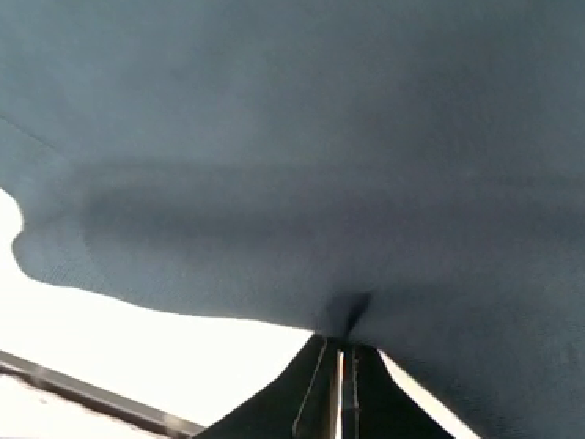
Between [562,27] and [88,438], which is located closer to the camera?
[562,27]

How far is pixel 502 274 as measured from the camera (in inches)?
5.29

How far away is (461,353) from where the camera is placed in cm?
15.1

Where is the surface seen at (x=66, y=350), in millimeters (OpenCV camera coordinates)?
(-86, 50, 243)

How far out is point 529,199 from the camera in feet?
0.397

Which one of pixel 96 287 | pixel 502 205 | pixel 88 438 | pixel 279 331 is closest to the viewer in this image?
pixel 502 205

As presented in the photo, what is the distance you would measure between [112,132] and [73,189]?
0.098 ft

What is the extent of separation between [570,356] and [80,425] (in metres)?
0.215

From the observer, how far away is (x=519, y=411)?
15.1 cm

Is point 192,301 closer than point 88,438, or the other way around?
point 192,301

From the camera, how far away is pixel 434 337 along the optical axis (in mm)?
152

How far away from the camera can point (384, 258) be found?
14.6 cm

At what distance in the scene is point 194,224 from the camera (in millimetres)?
167

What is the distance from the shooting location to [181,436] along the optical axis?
0.818 feet

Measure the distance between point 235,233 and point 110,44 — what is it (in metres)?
0.052

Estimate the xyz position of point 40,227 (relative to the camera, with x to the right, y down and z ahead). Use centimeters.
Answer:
(-7.6, 0.3, 19.7)

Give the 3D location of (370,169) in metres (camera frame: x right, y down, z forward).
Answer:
(0.017, -0.011, 0.134)

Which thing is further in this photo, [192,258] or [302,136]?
[192,258]

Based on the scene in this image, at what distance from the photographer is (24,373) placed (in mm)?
270

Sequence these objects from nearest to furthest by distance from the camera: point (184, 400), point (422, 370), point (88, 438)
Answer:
point (422, 370) → point (184, 400) → point (88, 438)

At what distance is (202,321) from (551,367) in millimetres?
106
